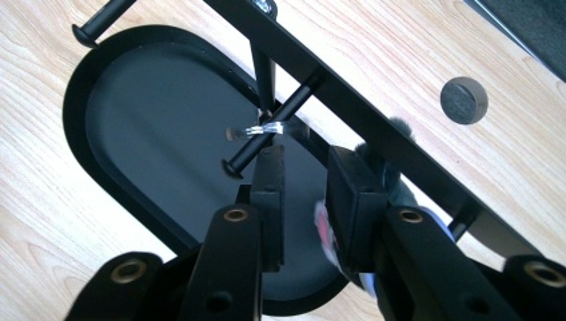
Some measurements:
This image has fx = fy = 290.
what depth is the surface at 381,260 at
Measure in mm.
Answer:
Approximately 73 mm.
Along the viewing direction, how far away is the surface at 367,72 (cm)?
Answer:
Looks like 29.0 cm.
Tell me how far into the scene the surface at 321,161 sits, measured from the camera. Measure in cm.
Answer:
Its depth is about 27.6 cm.
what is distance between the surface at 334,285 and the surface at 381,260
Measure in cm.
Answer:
Close to 21.3 cm.
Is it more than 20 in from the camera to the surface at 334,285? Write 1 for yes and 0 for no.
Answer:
0
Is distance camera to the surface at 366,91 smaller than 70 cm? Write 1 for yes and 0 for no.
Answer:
1
